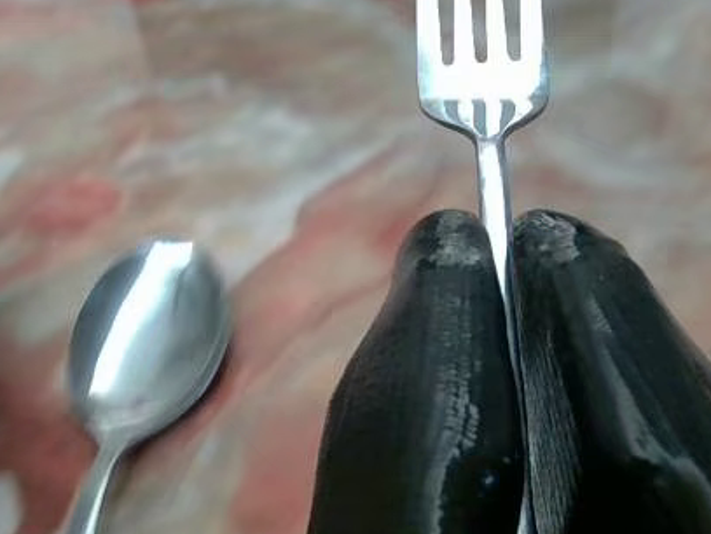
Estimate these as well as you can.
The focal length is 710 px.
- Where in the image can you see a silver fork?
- (481, 65)
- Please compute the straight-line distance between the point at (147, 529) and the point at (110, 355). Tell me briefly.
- Close to 40 mm.
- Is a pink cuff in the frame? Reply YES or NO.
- NO
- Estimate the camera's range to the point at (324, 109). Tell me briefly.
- The point at (324, 109) sits about 303 mm away.
